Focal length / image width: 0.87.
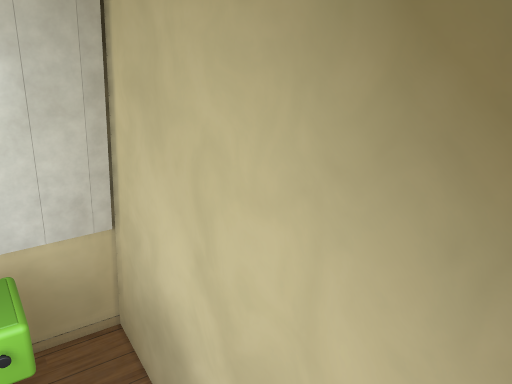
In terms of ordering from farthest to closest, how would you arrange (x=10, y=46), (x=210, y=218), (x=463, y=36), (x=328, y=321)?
(x=10, y=46), (x=210, y=218), (x=328, y=321), (x=463, y=36)

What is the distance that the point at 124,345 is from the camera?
312.7 cm

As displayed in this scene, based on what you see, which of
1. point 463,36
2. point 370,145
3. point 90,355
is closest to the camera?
point 463,36

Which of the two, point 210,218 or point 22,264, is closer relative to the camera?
point 210,218

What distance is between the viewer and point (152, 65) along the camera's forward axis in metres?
1.925

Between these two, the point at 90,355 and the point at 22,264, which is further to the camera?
the point at 90,355

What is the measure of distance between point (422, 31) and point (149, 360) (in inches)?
102.71

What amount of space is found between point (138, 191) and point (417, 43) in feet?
5.985

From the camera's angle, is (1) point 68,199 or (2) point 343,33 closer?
(2) point 343,33

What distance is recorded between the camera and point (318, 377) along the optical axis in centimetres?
133.0

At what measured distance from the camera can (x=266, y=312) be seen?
1.512 meters

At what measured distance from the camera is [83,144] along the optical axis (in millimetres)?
2526

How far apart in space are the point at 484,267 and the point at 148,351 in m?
2.428

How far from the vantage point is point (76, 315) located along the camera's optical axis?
3.060 metres

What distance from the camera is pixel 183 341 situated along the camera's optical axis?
7.365 ft

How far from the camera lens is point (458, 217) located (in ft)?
2.788

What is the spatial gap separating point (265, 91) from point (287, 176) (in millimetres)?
252

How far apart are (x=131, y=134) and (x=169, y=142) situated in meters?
0.483

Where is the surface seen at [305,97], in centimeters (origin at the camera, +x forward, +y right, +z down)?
(114.7, 12.7, -24.2)

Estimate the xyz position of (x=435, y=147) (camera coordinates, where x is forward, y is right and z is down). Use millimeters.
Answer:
(863, 346, -86)

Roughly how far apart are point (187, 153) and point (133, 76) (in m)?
0.609

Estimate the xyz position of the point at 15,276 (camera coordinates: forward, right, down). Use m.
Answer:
(2.684, -1.441, 0.506)

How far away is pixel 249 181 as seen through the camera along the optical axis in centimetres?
144.7
